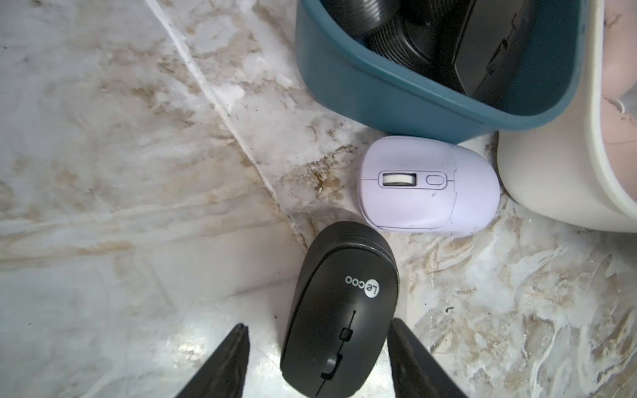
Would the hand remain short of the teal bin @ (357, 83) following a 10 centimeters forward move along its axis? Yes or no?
No
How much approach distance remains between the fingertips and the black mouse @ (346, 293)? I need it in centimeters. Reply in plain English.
The remaining forward travel before the fingers are even with the black mouse @ (346, 293) is 2.5 centimeters.
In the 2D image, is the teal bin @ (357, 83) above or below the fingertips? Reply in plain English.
The teal bin @ (357, 83) appears above the fingertips in the 2D image.
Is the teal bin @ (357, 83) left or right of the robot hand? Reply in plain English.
Horizontally, the teal bin @ (357, 83) is offset from the gripper to the right.
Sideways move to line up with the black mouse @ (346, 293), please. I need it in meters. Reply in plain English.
In the left-right direction, the black mouse @ (346, 293) is displaced from the claw by 0.017 meters right.
